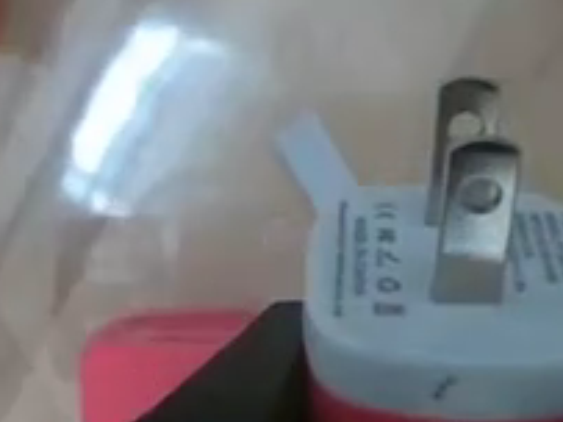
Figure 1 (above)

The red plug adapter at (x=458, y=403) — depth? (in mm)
Roughly 79 mm
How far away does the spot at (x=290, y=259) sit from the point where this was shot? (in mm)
Roughly 170 mm
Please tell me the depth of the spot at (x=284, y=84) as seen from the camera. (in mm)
Roughly 169 mm
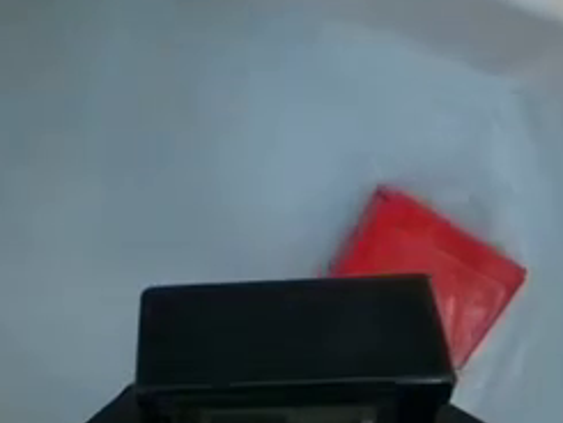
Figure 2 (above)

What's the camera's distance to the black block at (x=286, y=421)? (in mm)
Roughly 88 mm
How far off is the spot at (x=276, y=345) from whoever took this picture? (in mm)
Roughly 87 mm
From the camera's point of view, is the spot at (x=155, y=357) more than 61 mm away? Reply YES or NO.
YES
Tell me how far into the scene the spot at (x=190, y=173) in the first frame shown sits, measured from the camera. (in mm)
Roughly 170 mm
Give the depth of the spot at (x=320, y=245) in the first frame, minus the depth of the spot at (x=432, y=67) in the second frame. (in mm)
-77 mm
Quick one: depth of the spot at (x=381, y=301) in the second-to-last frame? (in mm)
Roughly 84 mm
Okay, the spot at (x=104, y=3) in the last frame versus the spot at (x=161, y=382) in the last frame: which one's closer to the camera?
The spot at (x=161, y=382) in the last frame
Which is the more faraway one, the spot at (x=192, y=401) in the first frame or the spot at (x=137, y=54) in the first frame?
The spot at (x=137, y=54) in the first frame
